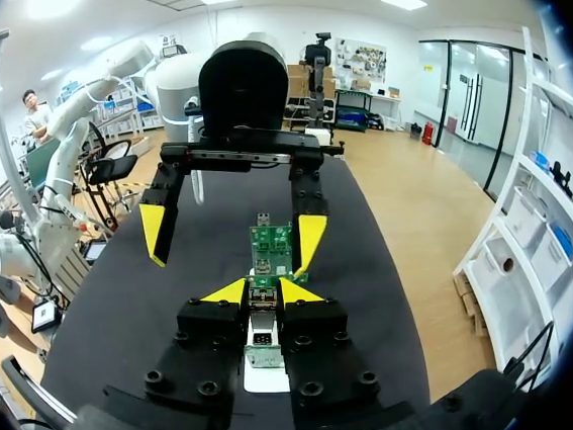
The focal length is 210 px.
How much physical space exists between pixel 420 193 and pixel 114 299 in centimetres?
250.9

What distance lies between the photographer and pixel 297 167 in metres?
0.165

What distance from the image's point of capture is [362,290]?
35.4 centimetres

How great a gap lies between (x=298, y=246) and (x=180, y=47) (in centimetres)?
453.0

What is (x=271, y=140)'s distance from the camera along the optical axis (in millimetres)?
163

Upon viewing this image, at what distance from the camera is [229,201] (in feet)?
1.835

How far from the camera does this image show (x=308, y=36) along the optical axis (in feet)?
9.486

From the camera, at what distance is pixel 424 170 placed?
2.438 meters

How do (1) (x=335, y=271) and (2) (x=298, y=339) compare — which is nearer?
(2) (x=298, y=339)

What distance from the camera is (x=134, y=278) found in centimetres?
34.5

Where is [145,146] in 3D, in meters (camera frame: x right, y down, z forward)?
(-2.243, -1.082, 2.738)

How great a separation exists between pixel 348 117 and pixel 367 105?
0.634 m

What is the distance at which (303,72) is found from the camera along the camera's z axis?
2.853 m

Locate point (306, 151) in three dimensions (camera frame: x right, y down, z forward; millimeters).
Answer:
(16, -50, 163)

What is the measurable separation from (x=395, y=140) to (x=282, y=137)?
12.858ft

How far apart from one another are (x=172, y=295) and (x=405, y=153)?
341.9cm

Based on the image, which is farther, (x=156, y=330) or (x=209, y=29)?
(x=209, y=29)

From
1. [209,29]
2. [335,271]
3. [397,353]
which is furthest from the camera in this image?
[209,29]

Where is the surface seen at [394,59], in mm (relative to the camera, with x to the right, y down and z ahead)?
(2282, -3095, 3064)

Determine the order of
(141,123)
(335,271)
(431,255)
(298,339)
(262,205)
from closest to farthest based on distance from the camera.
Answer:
(298,339), (335,271), (262,205), (431,255), (141,123)

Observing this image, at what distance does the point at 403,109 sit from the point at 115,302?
506.4cm

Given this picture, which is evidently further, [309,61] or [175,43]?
[175,43]

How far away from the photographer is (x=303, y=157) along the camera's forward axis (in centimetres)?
16.2
